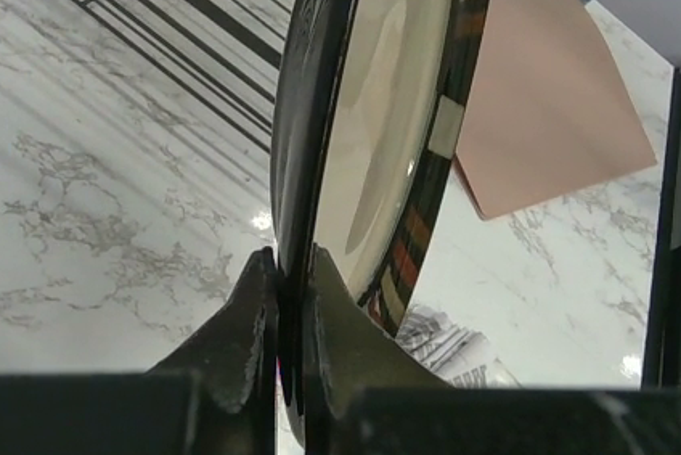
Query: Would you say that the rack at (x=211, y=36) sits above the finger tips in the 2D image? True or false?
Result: True
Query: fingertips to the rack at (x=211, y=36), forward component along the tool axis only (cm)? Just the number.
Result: 31.7
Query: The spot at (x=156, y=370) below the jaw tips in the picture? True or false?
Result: True
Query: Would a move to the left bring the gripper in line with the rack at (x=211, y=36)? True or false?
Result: True
